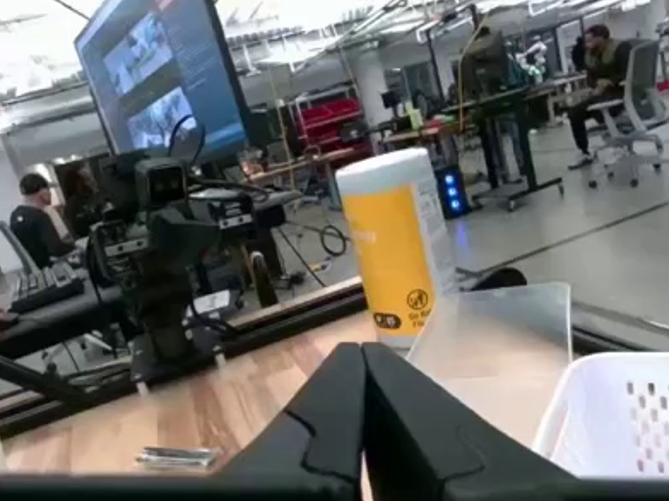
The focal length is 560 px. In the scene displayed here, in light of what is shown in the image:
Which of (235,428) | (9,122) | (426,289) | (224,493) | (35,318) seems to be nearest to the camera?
(224,493)

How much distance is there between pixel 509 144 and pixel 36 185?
167.76 inches

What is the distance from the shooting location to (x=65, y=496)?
0.033 m

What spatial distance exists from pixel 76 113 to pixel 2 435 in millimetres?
5018

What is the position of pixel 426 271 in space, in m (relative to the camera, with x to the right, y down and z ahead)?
(0.102, 0.023, 0.621)

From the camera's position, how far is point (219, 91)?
106.8cm

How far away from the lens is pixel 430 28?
5812 millimetres

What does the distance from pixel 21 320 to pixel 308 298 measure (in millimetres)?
585

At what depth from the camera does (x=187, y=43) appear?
3.584 ft

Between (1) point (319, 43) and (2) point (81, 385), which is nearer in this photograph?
(2) point (81, 385)

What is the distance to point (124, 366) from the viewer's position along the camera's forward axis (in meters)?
0.776

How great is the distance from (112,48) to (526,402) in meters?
1.298

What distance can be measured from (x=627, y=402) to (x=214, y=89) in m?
0.938

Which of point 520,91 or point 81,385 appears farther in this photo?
point 520,91

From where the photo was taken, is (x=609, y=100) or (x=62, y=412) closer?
(x=62, y=412)

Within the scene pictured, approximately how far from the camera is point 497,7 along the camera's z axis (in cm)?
577.4

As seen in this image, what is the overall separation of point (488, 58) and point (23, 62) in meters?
4.282

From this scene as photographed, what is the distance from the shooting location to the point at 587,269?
11.353 feet

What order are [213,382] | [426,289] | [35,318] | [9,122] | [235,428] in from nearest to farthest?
[235,428]
[426,289]
[213,382]
[35,318]
[9,122]

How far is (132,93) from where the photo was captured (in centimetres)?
135.3

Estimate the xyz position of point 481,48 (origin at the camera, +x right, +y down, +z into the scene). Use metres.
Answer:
(1.382, -1.900, 5.354)

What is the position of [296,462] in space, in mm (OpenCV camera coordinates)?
(-4, 23, 60)

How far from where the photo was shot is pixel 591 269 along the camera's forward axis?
3444 millimetres
